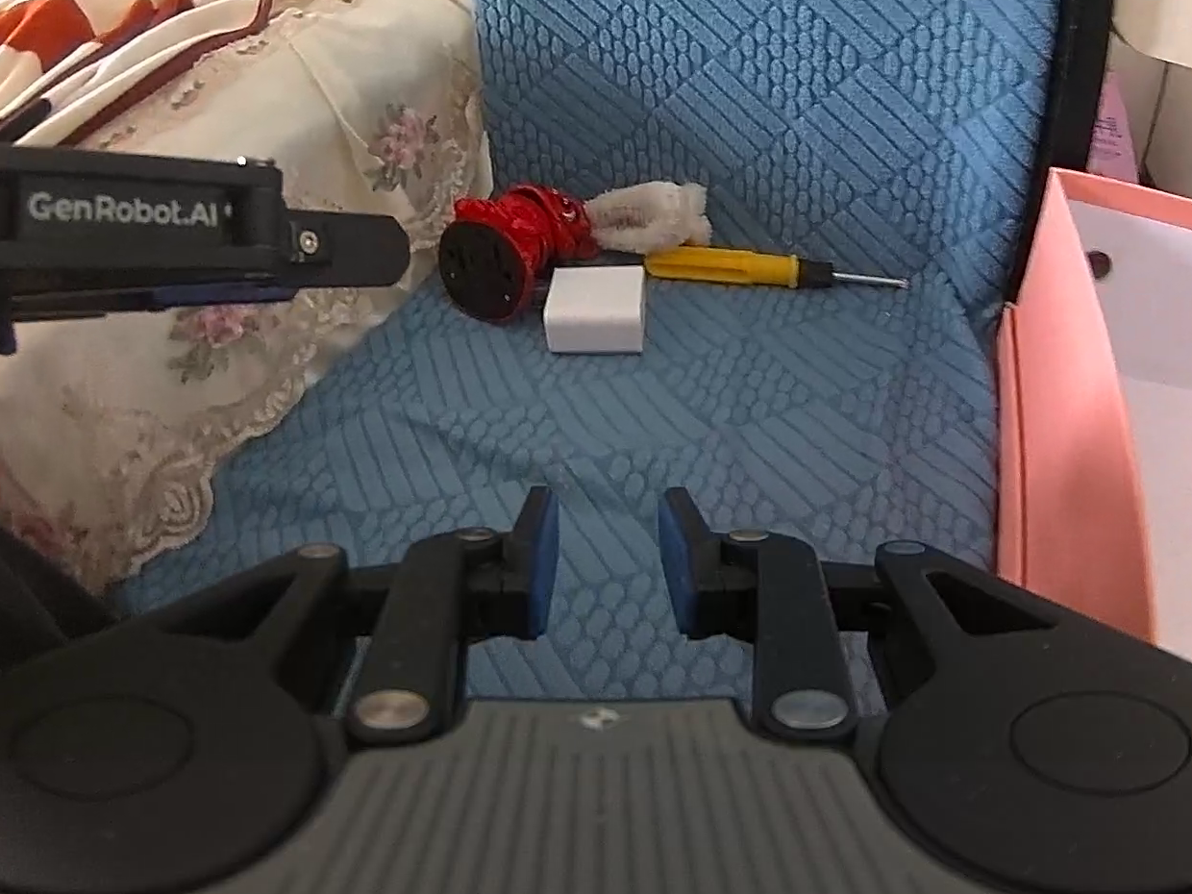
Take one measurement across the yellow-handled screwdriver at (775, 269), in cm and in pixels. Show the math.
Physical span ≈ 15.3 cm
Endpoints: (645, 260), (906, 279)
Apparent span = √((906 - 645)² + (279 - 260)²) = 262 px
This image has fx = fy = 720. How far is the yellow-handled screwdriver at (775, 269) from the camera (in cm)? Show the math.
Depth = focal length × physical span / apparent span = 720 × 15.3 / 262 = 42.0 cm
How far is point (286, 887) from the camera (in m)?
0.036
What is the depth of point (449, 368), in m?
0.378
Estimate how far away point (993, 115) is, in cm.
30.6
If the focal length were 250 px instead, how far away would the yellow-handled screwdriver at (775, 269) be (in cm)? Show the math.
Depth = focal length × physical span / apparent span = 250 × 15.3 / 262 = 14.6 cm
